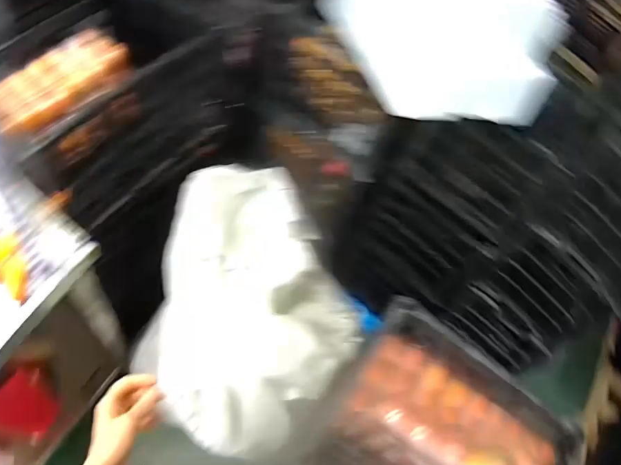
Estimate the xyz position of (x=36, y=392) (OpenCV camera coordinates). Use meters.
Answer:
(-0.663, 0.383, 0.823)

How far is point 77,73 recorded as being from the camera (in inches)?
26.57

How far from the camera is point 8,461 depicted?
779mm

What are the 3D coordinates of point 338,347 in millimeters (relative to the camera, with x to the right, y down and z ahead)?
(55, 218, 791)

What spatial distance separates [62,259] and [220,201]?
336 mm

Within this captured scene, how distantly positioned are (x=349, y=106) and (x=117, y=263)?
66.1 centimetres

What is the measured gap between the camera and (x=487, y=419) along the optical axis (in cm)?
64.1

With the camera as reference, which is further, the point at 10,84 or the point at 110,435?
the point at 10,84

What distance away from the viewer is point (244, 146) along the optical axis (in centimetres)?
109.2

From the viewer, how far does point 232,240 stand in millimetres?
816

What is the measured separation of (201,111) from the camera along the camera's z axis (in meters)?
0.924

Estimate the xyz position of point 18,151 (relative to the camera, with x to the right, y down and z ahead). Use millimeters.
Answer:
(-498, -148, 598)

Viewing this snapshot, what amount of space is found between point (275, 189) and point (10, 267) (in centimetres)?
53.8

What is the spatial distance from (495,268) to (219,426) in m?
0.759

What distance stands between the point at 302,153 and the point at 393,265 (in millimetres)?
444

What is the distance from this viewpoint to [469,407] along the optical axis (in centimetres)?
65.3

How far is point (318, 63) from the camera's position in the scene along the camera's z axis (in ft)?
2.955

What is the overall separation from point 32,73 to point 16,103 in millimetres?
80

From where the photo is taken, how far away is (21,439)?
0.803 meters
